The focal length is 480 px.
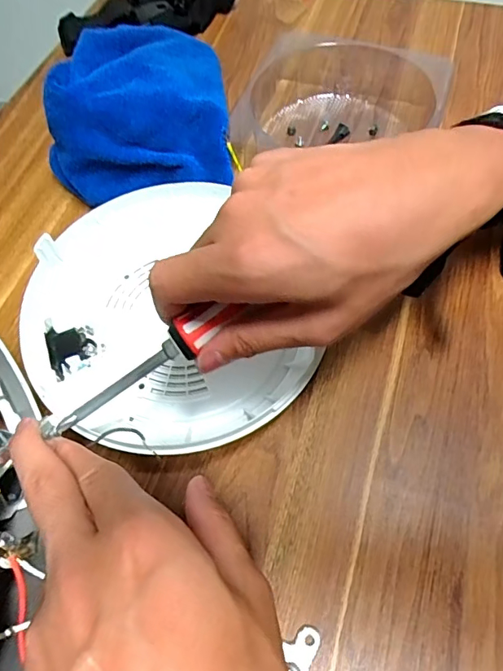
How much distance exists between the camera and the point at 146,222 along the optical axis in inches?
14.29

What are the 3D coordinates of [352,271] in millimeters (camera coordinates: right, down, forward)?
(41, -26, 195)

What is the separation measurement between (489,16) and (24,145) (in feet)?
1.714

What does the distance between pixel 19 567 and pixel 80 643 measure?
0.297 ft

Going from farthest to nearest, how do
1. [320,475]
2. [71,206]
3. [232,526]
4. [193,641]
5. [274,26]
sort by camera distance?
[274,26]
[71,206]
[320,475]
[232,526]
[193,641]

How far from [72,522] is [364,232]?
0.160m

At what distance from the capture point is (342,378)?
32.3cm

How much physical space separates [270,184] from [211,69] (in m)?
0.255

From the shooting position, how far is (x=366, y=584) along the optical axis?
0.263 m

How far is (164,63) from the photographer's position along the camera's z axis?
14.71 inches

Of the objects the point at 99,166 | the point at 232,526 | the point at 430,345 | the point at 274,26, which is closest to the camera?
the point at 232,526

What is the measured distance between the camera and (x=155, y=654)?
0.138 m

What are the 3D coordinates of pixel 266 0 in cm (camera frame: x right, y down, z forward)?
(1.9, -41.3, 58.6)

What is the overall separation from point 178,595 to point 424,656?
17.1 cm

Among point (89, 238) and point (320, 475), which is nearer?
point (320, 475)

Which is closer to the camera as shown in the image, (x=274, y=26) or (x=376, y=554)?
(x=376, y=554)

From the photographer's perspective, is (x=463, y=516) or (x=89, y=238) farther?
(x=89, y=238)

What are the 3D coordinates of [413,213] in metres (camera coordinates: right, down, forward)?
(0.066, -0.050, 0.194)

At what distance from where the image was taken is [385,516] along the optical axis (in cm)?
27.9

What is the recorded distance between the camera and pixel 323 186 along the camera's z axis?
19.9 cm

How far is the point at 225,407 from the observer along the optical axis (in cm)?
31.0

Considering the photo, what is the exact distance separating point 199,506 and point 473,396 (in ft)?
0.650

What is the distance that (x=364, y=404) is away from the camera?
0.313m
